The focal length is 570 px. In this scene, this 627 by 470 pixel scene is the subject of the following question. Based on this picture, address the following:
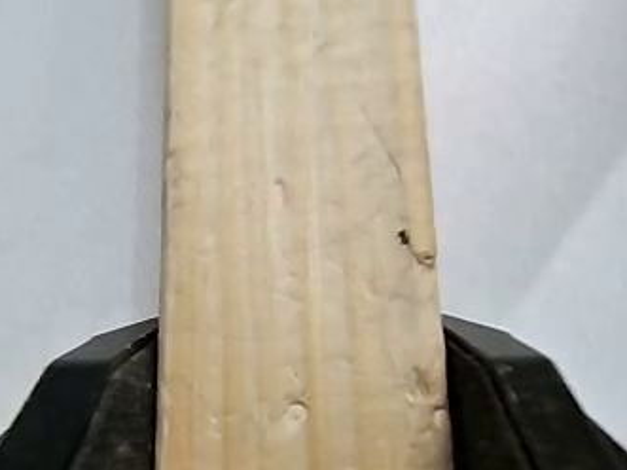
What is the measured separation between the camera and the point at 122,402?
6.7 centimetres

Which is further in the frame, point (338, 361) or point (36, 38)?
point (36, 38)

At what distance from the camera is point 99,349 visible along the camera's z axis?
7.5 cm

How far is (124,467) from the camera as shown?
0.065 m

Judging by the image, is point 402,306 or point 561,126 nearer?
point 402,306

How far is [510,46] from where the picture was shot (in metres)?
0.125

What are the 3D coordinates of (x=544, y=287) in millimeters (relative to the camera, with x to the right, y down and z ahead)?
(42, 10, 107)

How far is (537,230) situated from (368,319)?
0.049 m

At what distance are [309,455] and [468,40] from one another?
92mm

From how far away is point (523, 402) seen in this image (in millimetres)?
65

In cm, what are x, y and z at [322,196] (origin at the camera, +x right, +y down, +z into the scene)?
(0.1, -0.6, 8.7)

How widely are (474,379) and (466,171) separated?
0.176ft

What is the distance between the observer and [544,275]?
10.8cm

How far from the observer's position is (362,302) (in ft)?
0.261

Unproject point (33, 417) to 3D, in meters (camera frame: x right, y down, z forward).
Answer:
(-0.031, 0.020, 0.061)

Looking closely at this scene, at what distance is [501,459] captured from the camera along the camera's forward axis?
62 millimetres

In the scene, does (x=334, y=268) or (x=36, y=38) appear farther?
(x=36, y=38)

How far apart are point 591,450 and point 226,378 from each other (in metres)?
0.044

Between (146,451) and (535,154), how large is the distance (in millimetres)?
90

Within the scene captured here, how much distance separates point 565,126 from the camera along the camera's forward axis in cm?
12.0
